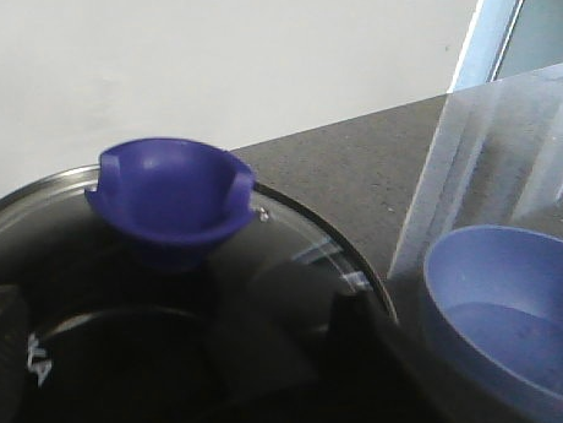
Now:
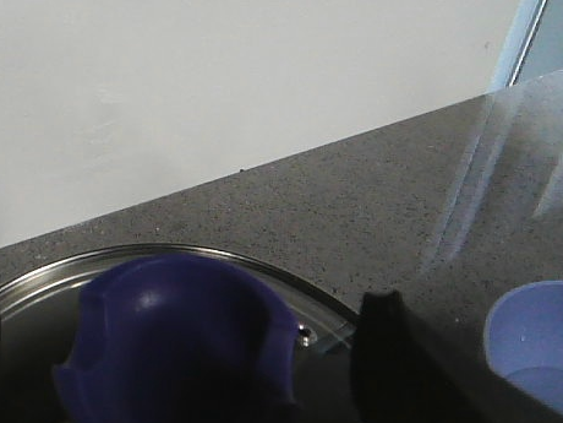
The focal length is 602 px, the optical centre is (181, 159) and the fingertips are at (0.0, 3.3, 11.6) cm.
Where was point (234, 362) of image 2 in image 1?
[210, 206]
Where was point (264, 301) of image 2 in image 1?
[233, 166]
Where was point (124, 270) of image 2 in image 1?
[131, 143]
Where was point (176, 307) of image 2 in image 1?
[168, 172]
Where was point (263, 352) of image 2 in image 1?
[230, 193]
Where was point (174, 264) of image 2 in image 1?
[168, 143]
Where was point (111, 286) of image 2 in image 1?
[122, 153]
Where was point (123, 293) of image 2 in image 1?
[130, 158]
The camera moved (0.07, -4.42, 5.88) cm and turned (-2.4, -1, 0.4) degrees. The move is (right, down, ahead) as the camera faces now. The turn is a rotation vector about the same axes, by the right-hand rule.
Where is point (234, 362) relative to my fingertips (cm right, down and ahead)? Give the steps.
Match in image 1: (210, 206)
Lens distortion: small
Corrected for the turn = (210, 206) rotated by (2.4, 1, -0.4) degrees = (221, 180)
Shift in y = 180 − 362 = -182 px
Pixels from centre = 180 − 159 = 21 px
Depth = (focal length × move down − pixels from centre × move ahead) ÷ shift = (602 × (-4.42) − 21 × 5.88) ÷ (-182) = (-2660.84 − 123.48) ÷ (-182) = -2784.32 ÷ (-182) = 15.3 cm
Right of the camera = (x − centre x) × depth ÷ focal length = (234 − 181) × 15.3 ÷ 602 = 1.3 cm
Down from the camera = (y − centre y) × depth ÷ focal length = (362 − 159) × 15.3 ÷ 602 = 5.2 cm
Offset = (right, down, depth) − fingertips = (1.3, 5.2, 15.3) − (0.0, 3.3, 11.6) = (1.3, 1.9, 3.7) cm
Between the fingers? no
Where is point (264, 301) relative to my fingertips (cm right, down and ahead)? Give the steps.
Match in image 1: (233, 166)
Lens distortion: small
Corrected for the turn = (233, 166) rotated by (2.4, 1, -0.4) degrees = (244, 140)
Shift in y = 140 − 301 = -161 px
Pixels from centre = 140 − 159 = -19 px
Depth = (focal length × move down − pixels from centre × move ahead) ÷ shift = (602 × (-4.42) − (-19) × 5.88) ÷ (-161) = (-2660.84 − (-111.72)) ÷ (-161) = -2549.12 ÷ (-161) = 15.8 cm
Right of the camera = (x − centre x) × depth ÷ focal length = (264 − 181) × 15.8 ÷ 602 = 2.2 cm
Down from the camera = (y − centre y) × depth ÷ focal length = (301 − 159) × 15.8 ÷ 602 = 3.7 cm
Offset = (right, down, depth) − fingertips = (2.2, 3.7, 15.8) − (0.0, 3.3, 11.6) = (2.2, 0.4, 4.2) cm
Between the fingers? no
